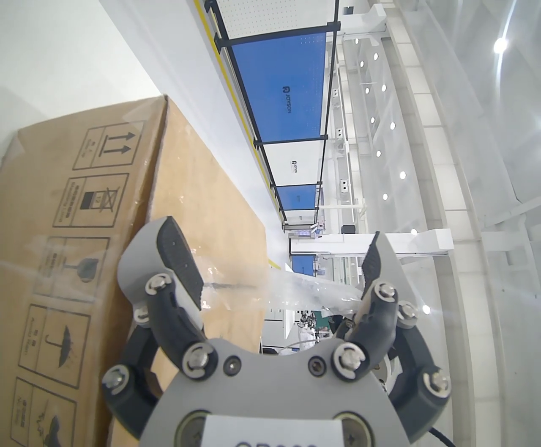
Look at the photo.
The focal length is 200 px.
Of the spot at 58,262 and the spot at 191,35, the more remote from the camera is the spot at 191,35.
Of the spot at 159,321 and the spot at 315,157, the more remote from the camera is the spot at 315,157.
Of the spot at 472,410 and the spot at 66,347, the more remote from the camera is the spot at 472,410.
The range from the camera to the spot at 465,304 is 4.21 m.
